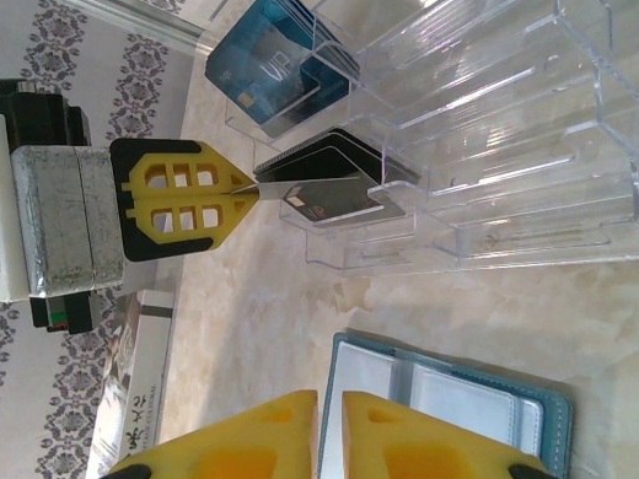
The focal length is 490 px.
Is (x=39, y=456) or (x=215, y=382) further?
(x=39, y=456)

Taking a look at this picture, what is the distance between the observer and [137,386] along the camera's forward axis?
59.5 centimetres

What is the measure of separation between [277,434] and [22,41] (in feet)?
2.814

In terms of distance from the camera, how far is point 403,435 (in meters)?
0.072

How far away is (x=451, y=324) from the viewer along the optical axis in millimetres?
238

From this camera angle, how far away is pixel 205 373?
1.631 feet

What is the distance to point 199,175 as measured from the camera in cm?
22.5

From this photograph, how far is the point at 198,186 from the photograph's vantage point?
0.216 m

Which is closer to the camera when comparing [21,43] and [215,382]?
[215,382]

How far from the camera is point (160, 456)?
0.220ft

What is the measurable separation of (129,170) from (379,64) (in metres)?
0.116

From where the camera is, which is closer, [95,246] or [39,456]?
[95,246]

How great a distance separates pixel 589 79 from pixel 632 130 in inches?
1.28

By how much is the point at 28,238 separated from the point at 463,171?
7.75 inches

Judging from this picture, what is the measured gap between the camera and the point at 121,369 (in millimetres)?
641

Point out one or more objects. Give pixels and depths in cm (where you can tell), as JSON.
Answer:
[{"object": "clear plastic organizer", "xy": [549, 117]}, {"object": "dark credit card", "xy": [334, 192], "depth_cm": 25.5}]

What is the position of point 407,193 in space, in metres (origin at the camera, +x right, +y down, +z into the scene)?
(0.042, -0.022, 0.229)

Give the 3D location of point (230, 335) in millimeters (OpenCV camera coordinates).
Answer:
(-85, 92, 465)
